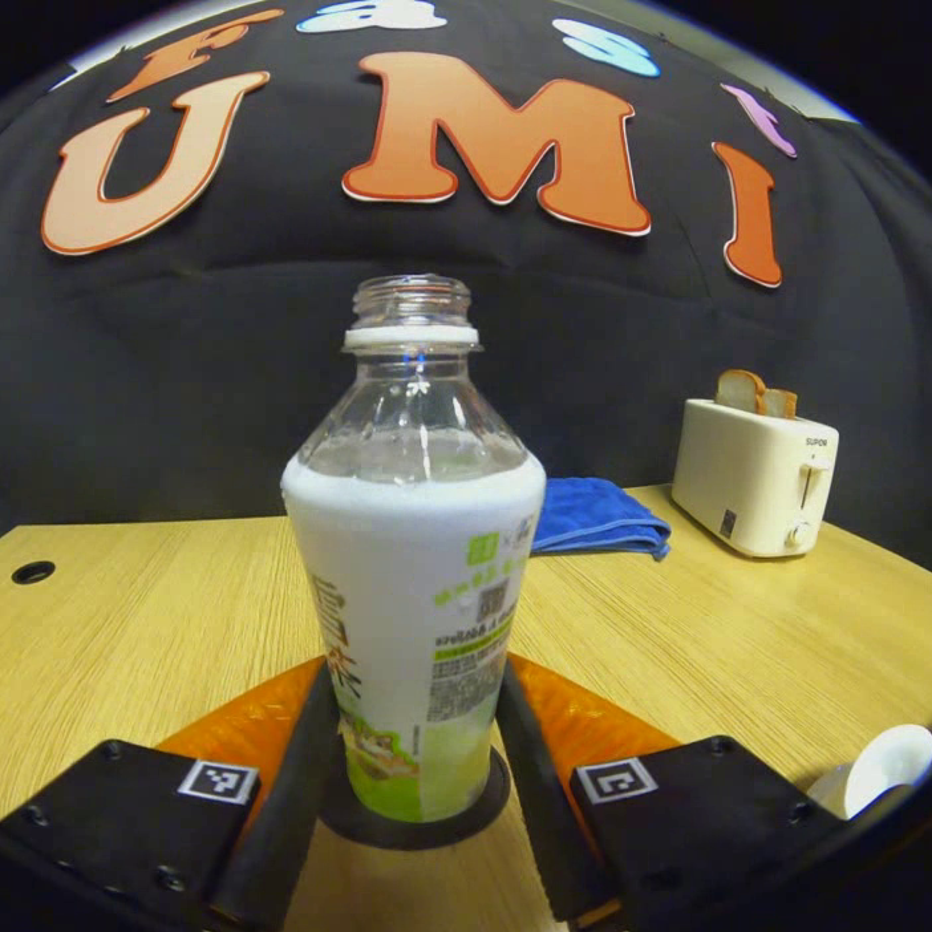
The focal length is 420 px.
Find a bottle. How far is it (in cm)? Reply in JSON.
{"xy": [410, 486], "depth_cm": 8.5}
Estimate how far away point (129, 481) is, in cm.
52.6
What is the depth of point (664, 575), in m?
0.376
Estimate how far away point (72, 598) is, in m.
0.309
